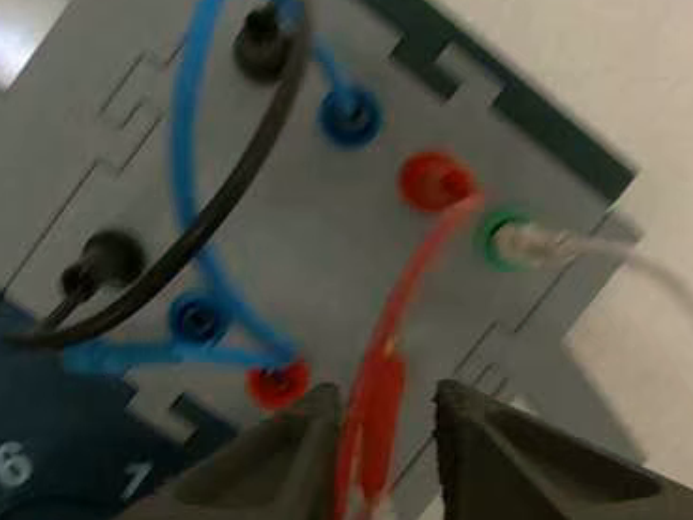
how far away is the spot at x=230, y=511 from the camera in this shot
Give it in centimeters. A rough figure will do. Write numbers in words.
Nine centimetres.
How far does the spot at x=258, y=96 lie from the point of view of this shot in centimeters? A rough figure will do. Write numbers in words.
Eighteen centimetres.
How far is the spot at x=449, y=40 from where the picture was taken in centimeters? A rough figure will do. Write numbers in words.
Eighteen centimetres.
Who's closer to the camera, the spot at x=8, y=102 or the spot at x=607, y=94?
The spot at x=8, y=102.
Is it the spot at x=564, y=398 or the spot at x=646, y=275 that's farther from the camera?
The spot at x=646, y=275.
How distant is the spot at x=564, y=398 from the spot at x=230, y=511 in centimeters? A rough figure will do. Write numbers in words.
Twelve centimetres.
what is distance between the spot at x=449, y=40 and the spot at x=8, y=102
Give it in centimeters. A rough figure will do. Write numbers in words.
Ten centimetres.
